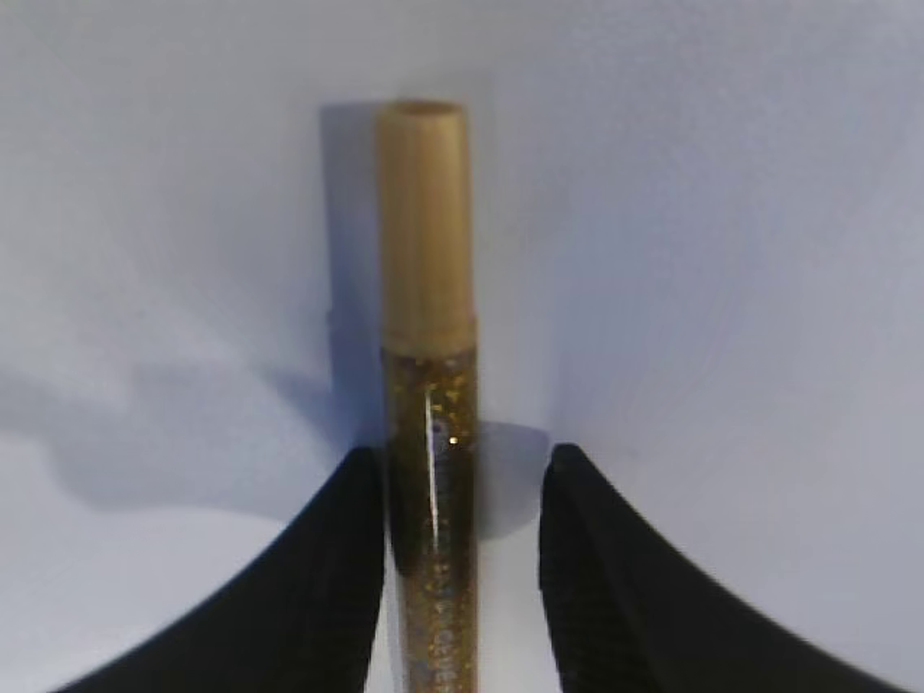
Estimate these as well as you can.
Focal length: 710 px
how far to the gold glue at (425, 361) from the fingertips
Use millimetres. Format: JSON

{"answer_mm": 27}

